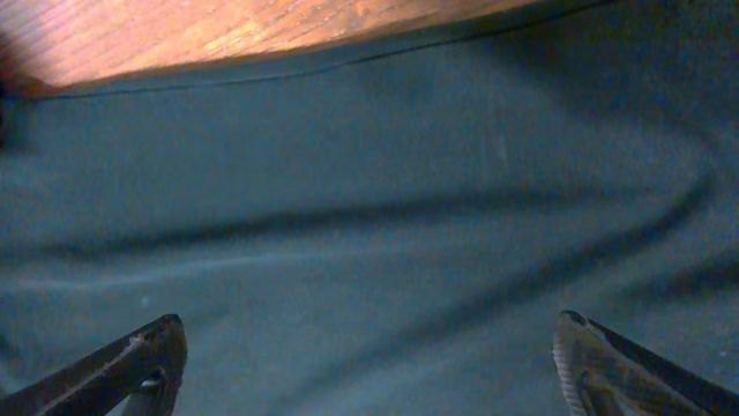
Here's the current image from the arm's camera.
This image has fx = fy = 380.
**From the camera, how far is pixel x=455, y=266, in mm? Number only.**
189

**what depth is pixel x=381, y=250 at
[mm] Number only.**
196

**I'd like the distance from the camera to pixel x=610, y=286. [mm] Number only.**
172

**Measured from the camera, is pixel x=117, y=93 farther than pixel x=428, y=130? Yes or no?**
yes

